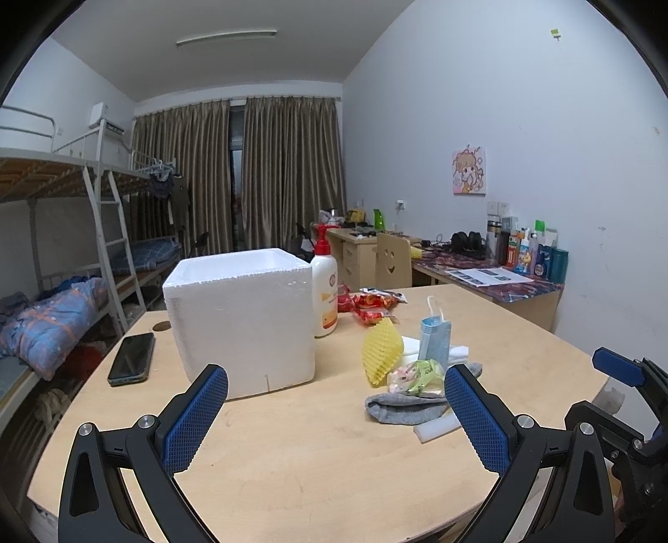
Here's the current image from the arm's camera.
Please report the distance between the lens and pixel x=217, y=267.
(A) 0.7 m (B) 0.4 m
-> B
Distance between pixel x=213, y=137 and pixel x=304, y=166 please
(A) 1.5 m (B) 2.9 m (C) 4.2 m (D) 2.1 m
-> A
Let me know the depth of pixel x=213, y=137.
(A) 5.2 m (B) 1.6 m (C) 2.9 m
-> C
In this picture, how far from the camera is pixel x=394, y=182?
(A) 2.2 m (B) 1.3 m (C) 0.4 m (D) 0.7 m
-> A
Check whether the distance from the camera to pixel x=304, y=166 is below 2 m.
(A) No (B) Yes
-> A
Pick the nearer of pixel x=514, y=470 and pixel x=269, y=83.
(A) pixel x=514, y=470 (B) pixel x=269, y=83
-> A
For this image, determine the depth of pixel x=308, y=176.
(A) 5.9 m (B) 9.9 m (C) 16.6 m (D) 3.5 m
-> D
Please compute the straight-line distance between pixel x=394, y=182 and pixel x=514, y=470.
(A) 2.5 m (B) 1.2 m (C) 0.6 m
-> A
